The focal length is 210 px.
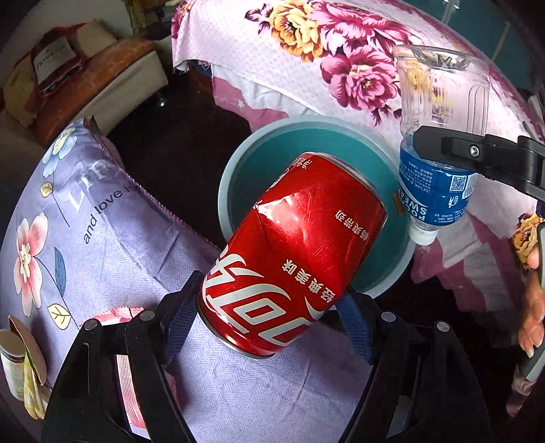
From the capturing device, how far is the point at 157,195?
30.12 inches

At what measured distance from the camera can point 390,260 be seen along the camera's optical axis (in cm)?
21.3

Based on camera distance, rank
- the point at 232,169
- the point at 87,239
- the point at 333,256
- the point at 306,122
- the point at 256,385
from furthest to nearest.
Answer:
the point at 306,122 → the point at 232,169 → the point at 87,239 → the point at 256,385 → the point at 333,256

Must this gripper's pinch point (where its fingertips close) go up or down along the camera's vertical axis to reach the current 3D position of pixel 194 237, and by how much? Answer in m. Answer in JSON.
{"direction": "up", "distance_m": 0.021}

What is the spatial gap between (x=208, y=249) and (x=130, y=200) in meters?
0.092

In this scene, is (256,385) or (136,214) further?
(136,214)

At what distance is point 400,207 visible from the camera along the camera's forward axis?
232mm

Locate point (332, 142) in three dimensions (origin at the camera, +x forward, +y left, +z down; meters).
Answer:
(0.273, -0.094, -0.112)

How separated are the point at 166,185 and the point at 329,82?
718 millimetres

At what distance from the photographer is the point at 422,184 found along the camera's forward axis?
10.2 centimetres

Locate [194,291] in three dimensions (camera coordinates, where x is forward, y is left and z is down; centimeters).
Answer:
(9.4, 3.5, 3.4)

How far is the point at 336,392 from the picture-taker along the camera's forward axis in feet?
0.357

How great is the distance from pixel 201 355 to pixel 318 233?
119 millimetres

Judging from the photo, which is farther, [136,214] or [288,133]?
[288,133]

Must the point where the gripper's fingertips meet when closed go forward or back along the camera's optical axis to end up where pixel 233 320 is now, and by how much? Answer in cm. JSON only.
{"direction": "back", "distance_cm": 4.9}

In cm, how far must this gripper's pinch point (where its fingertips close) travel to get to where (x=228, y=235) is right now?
8.4

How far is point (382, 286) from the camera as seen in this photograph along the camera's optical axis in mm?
183

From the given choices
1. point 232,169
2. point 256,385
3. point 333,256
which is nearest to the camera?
point 333,256

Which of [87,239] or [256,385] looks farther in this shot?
[87,239]

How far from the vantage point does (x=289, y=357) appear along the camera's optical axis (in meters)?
0.123

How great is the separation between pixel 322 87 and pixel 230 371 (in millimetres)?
399

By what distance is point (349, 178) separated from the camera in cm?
8.4

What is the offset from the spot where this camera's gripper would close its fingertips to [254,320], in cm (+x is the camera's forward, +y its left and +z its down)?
(-5.0, 0.5, 0.6)

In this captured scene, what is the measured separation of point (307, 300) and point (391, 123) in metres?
0.316

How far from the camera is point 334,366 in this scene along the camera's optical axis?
132mm

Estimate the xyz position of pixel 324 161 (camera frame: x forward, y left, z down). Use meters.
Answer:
(0.088, -0.026, -0.027)

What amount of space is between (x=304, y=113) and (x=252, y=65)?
0.152m
